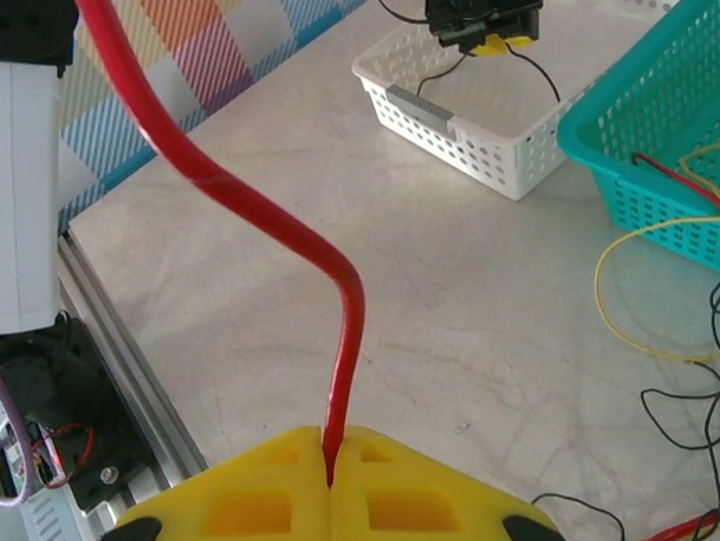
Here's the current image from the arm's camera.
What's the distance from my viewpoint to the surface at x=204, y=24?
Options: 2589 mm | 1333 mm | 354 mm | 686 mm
686 mm
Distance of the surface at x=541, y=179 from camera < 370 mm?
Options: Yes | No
No
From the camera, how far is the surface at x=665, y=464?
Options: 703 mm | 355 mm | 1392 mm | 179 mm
355 mm
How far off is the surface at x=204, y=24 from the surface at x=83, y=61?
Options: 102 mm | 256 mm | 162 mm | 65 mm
162 mm
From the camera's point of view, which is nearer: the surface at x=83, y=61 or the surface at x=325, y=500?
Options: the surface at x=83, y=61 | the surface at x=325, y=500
the surface at x=325, y=500
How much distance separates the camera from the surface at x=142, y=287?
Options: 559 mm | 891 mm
559 mm
